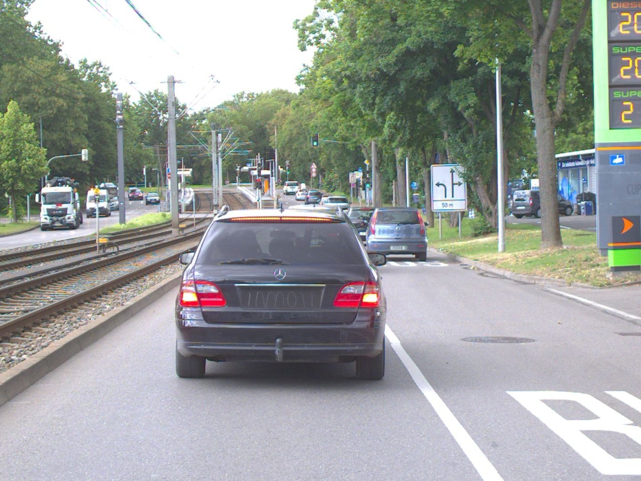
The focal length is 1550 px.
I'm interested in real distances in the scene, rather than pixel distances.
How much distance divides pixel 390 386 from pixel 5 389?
3.36m

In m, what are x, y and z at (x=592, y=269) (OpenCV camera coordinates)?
(5.15, 0.56, 29.43)

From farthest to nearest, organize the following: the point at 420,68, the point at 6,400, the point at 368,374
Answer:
1. the point at 420,68
2. the point at 368,374
3. the point at 6,400

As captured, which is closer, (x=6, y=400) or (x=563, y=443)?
(x=563, y=443)

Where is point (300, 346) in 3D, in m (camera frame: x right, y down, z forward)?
(-0.16, 0.81, 12.03)

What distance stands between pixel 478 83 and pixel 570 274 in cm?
2149

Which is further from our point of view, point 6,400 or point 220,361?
point 220,361

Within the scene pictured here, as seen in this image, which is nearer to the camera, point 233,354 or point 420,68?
point 233,354

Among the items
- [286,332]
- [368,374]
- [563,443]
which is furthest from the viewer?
[368,374]

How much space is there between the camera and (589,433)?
1042 cm

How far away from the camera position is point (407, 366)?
1474 centimetres

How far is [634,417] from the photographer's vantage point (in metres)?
11.2

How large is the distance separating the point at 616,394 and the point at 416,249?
2866 cm

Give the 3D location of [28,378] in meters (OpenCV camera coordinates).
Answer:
(-2.29, 1.08, 12.18)

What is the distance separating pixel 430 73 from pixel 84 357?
35850mm

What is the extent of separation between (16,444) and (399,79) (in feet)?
145

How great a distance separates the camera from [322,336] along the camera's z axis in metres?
12.1

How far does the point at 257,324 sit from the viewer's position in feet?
39.6

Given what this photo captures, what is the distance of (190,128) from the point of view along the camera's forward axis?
239 feet

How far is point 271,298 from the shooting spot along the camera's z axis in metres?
12.2

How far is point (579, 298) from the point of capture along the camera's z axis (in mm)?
25168

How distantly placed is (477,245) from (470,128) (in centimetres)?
666

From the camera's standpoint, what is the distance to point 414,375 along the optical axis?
1385cm
